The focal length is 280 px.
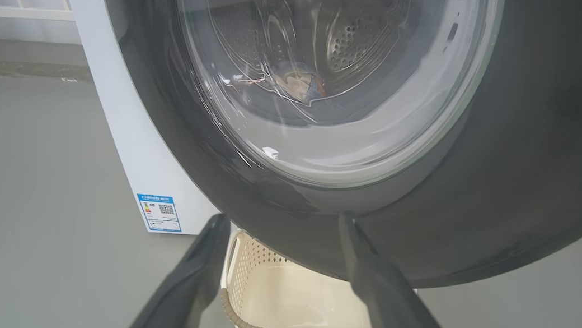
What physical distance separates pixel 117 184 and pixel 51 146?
0.267 meters

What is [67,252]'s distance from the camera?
51.9cm

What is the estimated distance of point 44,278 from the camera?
0.473 m

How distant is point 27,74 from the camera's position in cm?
95.7

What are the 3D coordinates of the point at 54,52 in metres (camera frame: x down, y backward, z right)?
(-0.410, -0.977, -0.872)

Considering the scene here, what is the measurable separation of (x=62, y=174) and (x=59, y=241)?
0.742 ft

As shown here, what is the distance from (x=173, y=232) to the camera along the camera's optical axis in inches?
22.10

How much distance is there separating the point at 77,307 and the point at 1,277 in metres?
0.169

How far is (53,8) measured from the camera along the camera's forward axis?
90.2 centimetres

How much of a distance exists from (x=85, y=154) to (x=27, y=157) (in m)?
0.143

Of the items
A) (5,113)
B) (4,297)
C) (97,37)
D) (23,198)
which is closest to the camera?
(97,37)

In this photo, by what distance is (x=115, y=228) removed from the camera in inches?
22.65

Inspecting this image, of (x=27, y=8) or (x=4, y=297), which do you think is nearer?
(x=4, y=297)

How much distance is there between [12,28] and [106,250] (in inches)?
41.25

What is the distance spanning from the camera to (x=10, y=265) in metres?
0.482

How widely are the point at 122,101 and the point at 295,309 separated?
44.6cm

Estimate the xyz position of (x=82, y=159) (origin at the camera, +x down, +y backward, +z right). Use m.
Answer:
(-0.012, -0.724, -0.564)

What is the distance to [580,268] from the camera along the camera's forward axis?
60.6cm

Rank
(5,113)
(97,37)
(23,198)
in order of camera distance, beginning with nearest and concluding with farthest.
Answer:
(97,37) → (23,198) → (5,113)

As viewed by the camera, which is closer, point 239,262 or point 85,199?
point 239,262

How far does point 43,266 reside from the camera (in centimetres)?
49.0

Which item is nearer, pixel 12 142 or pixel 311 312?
pixel 311 312

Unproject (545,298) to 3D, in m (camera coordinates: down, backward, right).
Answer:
(0.283, -0.535, 0.537)
